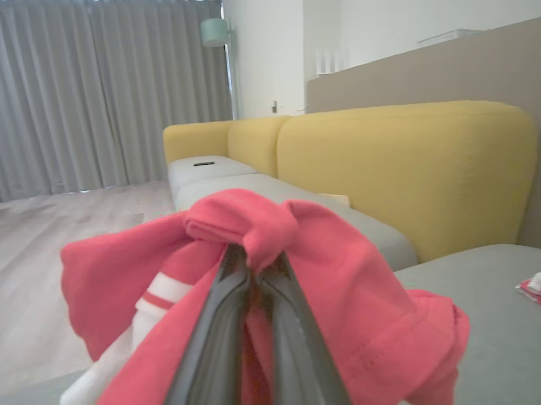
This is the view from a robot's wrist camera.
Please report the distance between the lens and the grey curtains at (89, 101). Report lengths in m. 3.03 m
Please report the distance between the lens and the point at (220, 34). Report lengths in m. 2.87 m
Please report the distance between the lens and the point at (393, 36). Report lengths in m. 1.51 m
